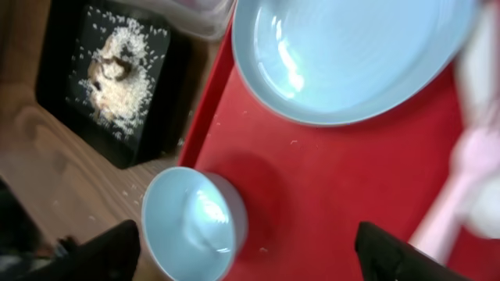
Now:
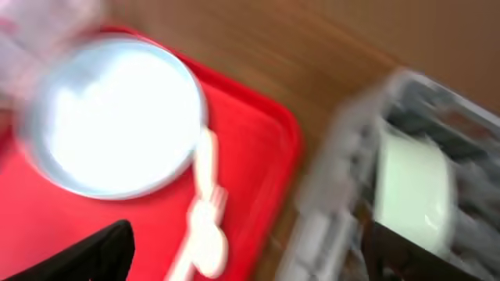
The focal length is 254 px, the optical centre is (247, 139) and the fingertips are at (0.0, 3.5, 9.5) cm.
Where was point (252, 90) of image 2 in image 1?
out of view
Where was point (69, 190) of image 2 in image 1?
[278, 114]
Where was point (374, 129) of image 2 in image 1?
out of view
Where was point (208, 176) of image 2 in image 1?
[486, 86]
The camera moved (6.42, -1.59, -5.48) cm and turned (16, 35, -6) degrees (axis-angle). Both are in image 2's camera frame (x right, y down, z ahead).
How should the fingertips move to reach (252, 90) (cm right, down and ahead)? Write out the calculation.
Same point in image 1: out of view, so can't triangulate
Depth by eye ≈ 31.5 cm
Right of the camera = (x − centre x) × depth / focal length = (252 − 247) × 31.5 / 254 = 0.6 cm
Down from the camera = (y − centre y) × depth / focal length = (90 − 139) × 31.5 / 254 = -6.1 cm
From the fingertips = (right, down, depth) − fingertips = (0.6, -6.1, 31.5) − (0.0, 3.5, 9.5) = (0.6, -9.6, 22.0) cm
Between the fingers? no
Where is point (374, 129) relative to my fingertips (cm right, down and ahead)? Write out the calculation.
Same point in image 1: out of view, so can't triangulate
Depth by eye ≈ 24.4 cm
Right of the camera = (x − centre x) × depth / focal length = (374 − 247) × 24.4 / 254 = 12.2 cm
Down from the camera = (y − centre y) × depth / focal length = (129 − 139) × 24.4 / 254 = -1.0 cm
From the fingertips = (right, down, depth) − fingertips = (12.2, -1.0, 24.4) − (0.0, 3.5, 9.5) = (12.2, -4.5, 14.9) cm
Between the fingers? no
